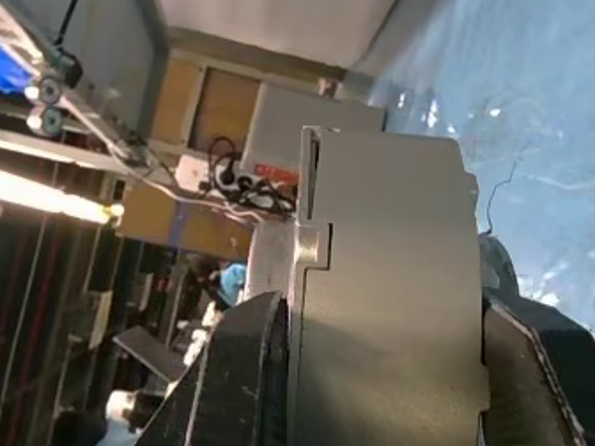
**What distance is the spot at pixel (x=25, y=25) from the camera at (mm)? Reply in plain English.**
Somewhere near 608 mm.

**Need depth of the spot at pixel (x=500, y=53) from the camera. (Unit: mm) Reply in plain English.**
The depth is 521 mm.

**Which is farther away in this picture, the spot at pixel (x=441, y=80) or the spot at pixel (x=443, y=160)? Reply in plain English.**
That would be the spot at pixel (x=441, y=80).

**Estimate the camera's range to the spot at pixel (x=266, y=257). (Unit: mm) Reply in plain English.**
The spot at pixel (x=266, y=257) sits about 121 mm away.

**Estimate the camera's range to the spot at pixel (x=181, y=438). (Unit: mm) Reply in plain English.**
It's roughly 67 mm from the lens.

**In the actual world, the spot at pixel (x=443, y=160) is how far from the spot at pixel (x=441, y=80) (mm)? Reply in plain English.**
Somewhere around 615 mm.

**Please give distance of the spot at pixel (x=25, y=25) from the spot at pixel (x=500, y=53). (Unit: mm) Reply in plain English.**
399 mm

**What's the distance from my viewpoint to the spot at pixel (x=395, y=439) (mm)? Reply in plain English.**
Roughly 87 mm.

